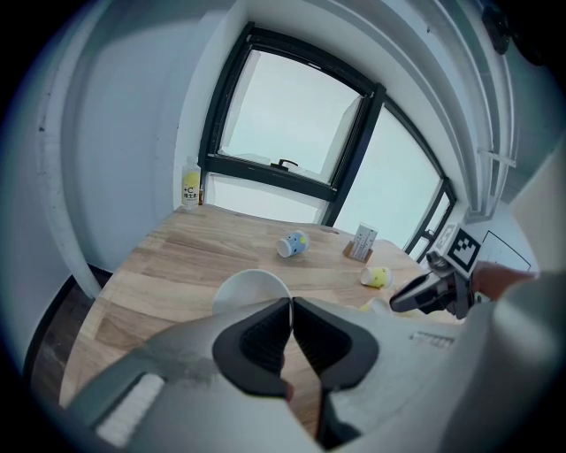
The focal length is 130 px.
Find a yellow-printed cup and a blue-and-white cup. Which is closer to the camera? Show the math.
Yellow-printed cup: pixel (378, 277), depth: about 34.2 cm
Blue-and-white cup: pixel (295, 242), depth: about 37.8 cm
Compare the depths: 34.2 < 37.8
Answer: yellow-printed cup
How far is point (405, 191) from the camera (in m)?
1.09
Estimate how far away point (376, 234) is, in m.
0.47
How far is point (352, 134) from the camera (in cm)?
72.7
